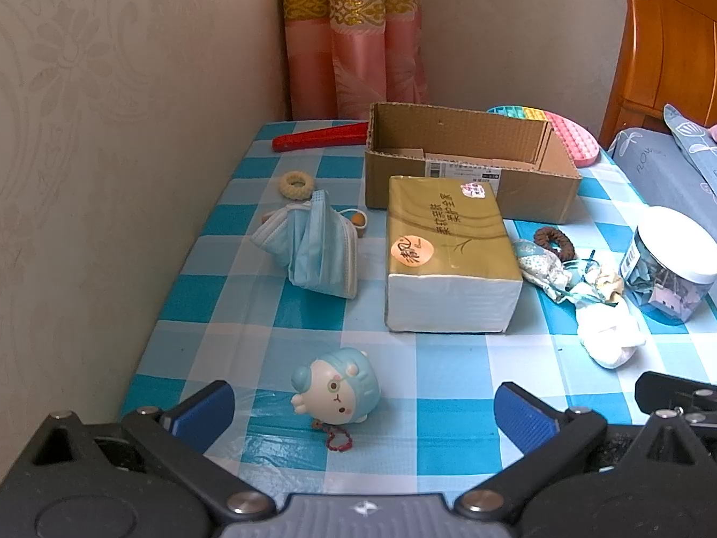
Input: Could you estimate how far the blue-and-white checked tablecloth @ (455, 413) is from the camera? Round it.
Output: 0.26 m.
Input: Planning a pinch grasp on the gold-wrapped tissue pack: how wide is it? Round it.
Output: 0.09 m.
Input: How far is the gold-wrapped tissue pack from where the picture was taken? Round it.
Output: 0.28 m.
